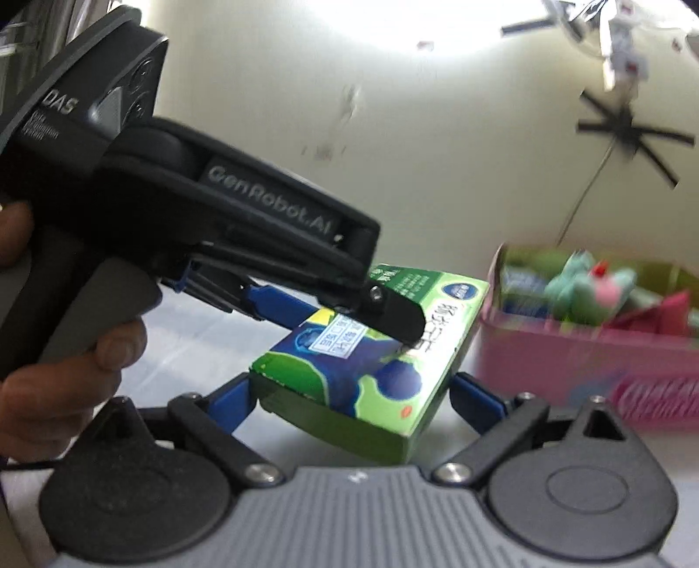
Prompt: Please estimate how far the point at (x=243, y=144) lies from the point at (x=308, y=52).
A. 23.2 centimeters B. 35.9 centimeters C. 9.7 centimeters D. 15.0 centimeters
Response: A

Prompt: From this vantage point, how far off is the point at (x=243, y=144)?
A. 101.4 centimeters B. 176.0 centimeters C. 58.5 centimeters
Response: C

Prompt: Please report the distance between the lens and the point at (x=543, y=339).
A. 3.9 centimeters B. 1.8 centimeters C. 8.1 centimeters D. 17.1 centimeters
Response: D

Prompt: Guess how far the point at (x=330, y=69) is from the lens.
A. 10.9 centimeters B. 45.9 centimeters C. 94.5 centimeters D. 22.3 centimeters
Response: B

Prompt: From the camera's point of view, how much farther is the point at (x=305, y=130) than the point at (x=360, y=74)?
A. 16.8 centimeters B. 7.7 centimeters C. 36.6 centimeters
Response: B

Prompt: Does the point at (x=308, y=52) fall at a range of less than 19 centimeters from the camera?
A. No B. Yes
Response: A

